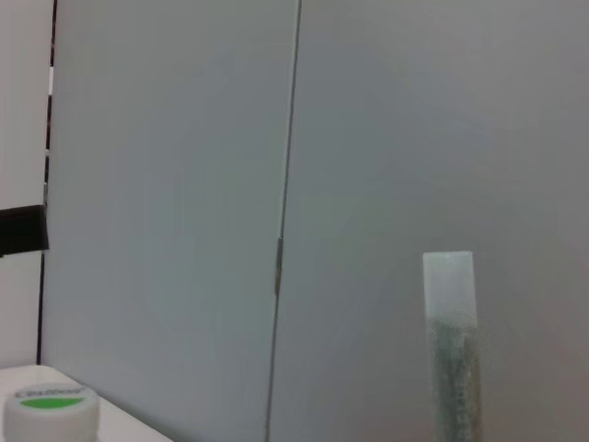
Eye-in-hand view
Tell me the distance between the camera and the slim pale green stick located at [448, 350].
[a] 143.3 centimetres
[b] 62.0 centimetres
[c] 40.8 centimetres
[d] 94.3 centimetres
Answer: [c] 40.8 centimetres
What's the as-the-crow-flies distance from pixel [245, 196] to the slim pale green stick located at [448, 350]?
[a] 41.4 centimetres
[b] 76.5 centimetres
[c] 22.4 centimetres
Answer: [c] 22.4 centimetres
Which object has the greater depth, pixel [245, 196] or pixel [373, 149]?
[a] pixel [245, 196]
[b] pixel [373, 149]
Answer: [a] pixel [245, 196]
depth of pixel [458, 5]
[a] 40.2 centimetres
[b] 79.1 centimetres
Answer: [a] 40.2 centimetres
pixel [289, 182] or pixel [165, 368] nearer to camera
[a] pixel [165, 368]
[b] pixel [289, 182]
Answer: [b] pixel [289, 182]
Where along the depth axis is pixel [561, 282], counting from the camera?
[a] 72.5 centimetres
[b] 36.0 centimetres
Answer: [b] 36.0 centimetres
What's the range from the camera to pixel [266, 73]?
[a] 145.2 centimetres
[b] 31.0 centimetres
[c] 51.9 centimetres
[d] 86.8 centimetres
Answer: [c] 51.9 centimetres
